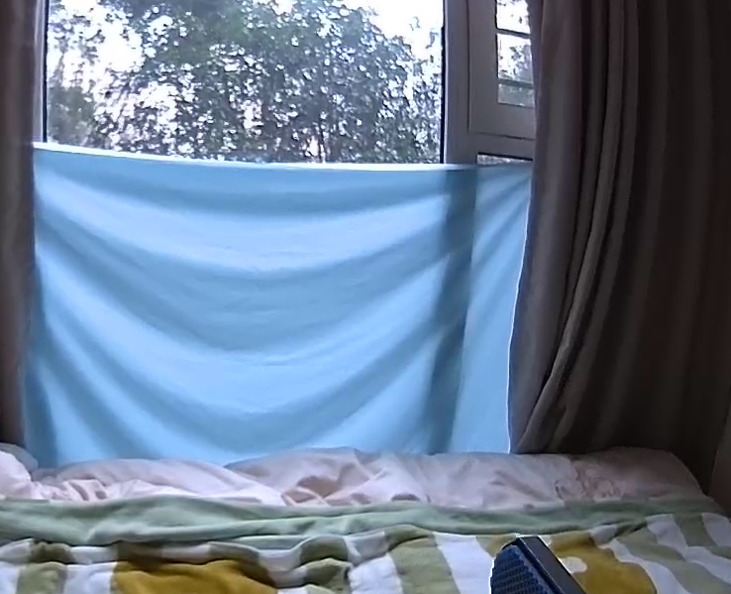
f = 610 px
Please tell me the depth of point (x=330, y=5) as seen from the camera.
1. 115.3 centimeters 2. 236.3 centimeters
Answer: 1
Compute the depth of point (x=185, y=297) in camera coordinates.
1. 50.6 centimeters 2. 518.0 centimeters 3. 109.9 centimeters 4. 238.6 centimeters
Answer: 3
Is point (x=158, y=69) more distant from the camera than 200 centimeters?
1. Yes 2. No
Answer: 2
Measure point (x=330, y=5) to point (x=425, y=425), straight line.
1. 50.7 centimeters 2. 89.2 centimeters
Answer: 2
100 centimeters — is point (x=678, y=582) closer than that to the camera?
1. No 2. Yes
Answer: 2
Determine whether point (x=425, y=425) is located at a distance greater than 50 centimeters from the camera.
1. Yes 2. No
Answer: 1
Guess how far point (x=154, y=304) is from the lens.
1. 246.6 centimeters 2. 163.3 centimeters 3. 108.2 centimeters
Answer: 3
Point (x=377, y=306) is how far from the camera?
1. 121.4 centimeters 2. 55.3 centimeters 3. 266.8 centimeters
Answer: 1
